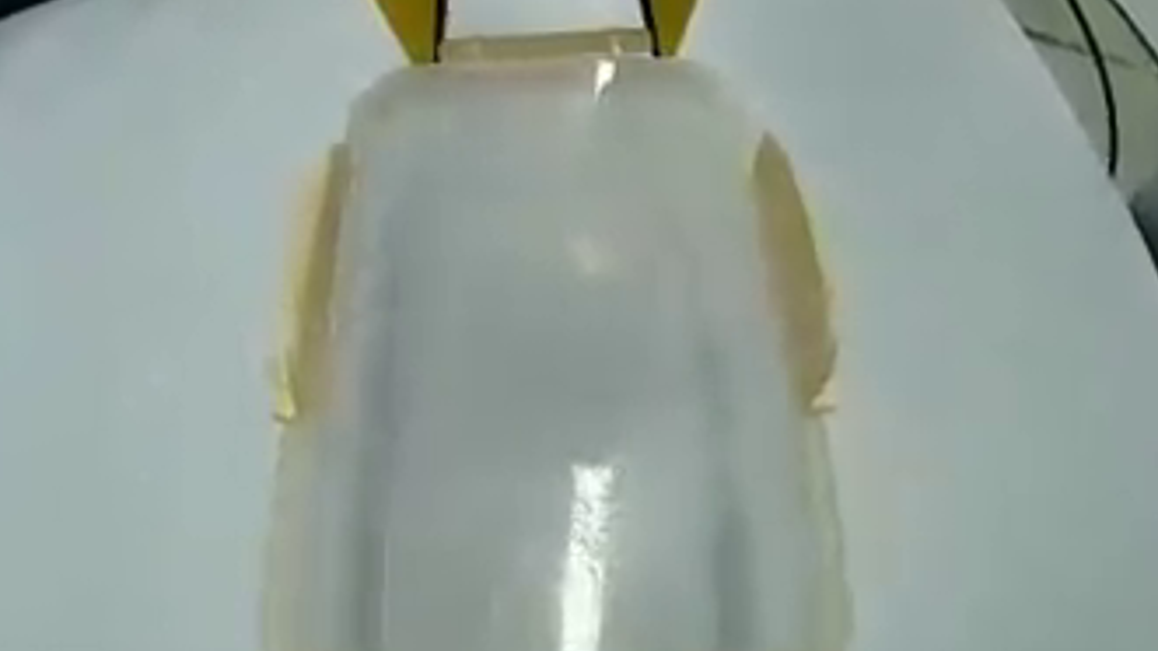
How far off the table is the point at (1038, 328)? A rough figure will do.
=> Around 0 centimetres
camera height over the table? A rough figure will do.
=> Around 20 centimetres
